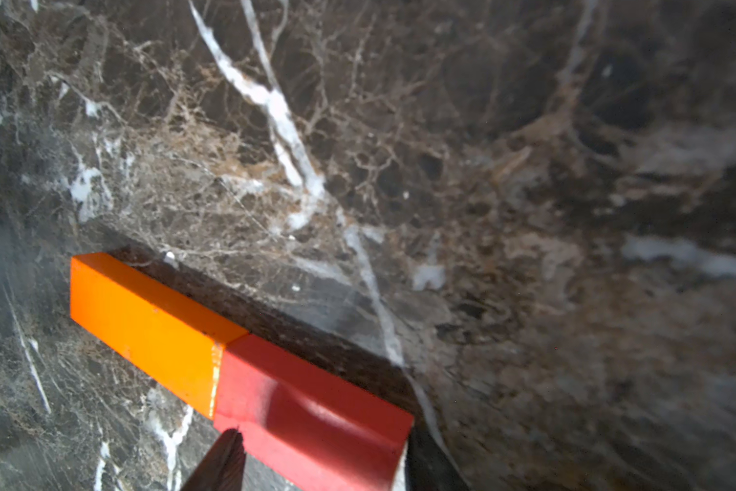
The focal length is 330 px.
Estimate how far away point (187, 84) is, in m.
0.118
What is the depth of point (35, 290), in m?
0.193
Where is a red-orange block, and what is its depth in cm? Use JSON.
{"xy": [318, 429], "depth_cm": 9.3}
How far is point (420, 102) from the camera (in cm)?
8.4
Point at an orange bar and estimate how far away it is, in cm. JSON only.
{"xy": [162, 329], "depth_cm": 12.0}
